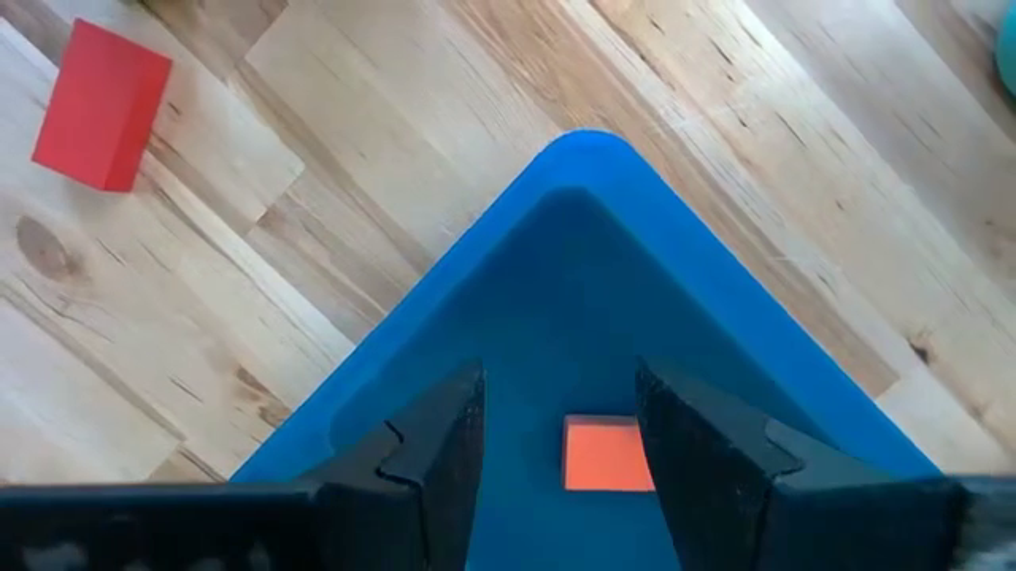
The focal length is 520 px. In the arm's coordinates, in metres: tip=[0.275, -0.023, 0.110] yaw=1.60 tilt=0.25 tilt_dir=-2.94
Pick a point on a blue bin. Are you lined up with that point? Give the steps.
Blue bin: pixel (588, 286)
Where the gripper would land: (555, 296)
Error right in the picture: about 0.015 m
Error up in the picture: about 0.005 m
Picture right, in the arm's axes = (cos(yaw), sin(yaw)) = (cos(1.60), sin(1.60)) = (-0.029, 1.000)
Picture up, in the arm's axes = (-sin(yaw), cos(yaw)) = (-1.000, -0.029)
Move = error right * picture right + error up * picture up = 0.015 * (-0.029, 1.000) + 0.005 * (-1.000, -0.029) = (-0.005, 0.015) m
Goal = tip + move = (0.275, -0.023) + (-0.005, 0.015) = (0.270, -0.008) m
Length of the move = sqrt((-0.005)^2 + 0.015^2) = 0.016 m
Lined up (within 0.02 m)? 0.016 < 0.02, so yes
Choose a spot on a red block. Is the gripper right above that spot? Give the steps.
Red block: pixel (103, 105)
Where the gripper would land: (555, 296)
Error right in the picture: about -0.182 m
Error up in the picture: about 0.080 m
Picture right, in the arm's axes = (cos(yaw), sin(yaw)) = (cos(1.60), sin(1.60)) = (-0.029, 1.000)
Picture up, in the arm's axes = (-sin(yaw), cos(yaw)) = (-1.000, -0.029)
Move = error right * picture right + error up * picture up = -0.182 * (-0.029, 1.000) + 0.080 * (-1.000, -0.029) = (-0.075, -0.184) m
Goal = tip + move = (0.275, -0.023) + (-0.075, -0.184) = (0.200, -0.207) m
Length of the move = sqrt((-0.075)^2 + (-0.184)^2) = 0.199 m
Lined up (within 0.02 m)? 0.199 >= 0.02, so no
